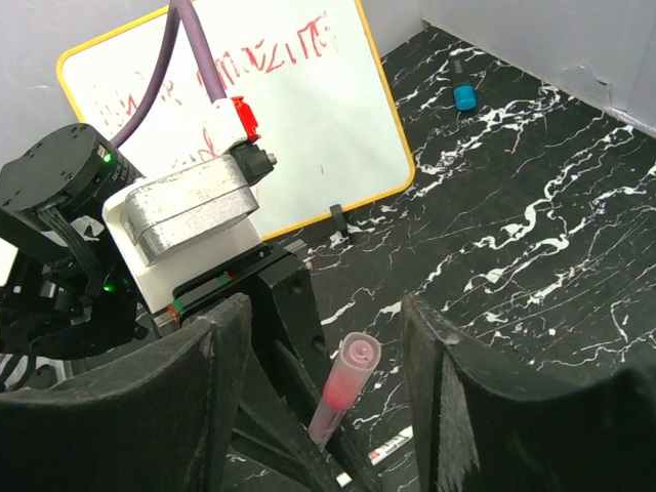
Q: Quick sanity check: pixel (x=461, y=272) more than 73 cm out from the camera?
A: no
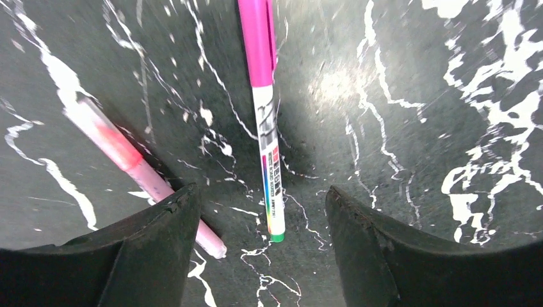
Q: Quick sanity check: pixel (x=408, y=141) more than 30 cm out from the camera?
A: no
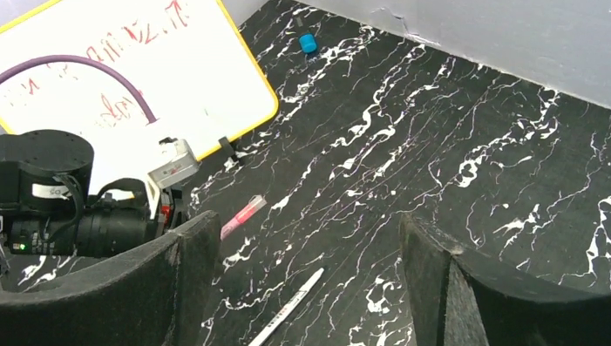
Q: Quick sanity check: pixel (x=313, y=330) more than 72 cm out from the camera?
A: no
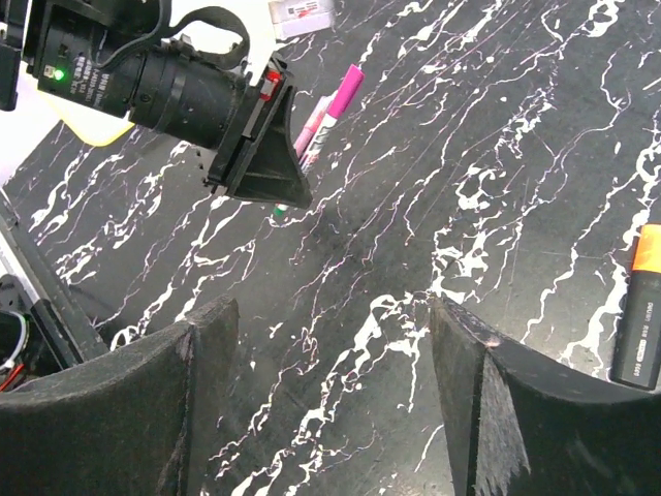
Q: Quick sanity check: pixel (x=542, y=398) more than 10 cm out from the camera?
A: no
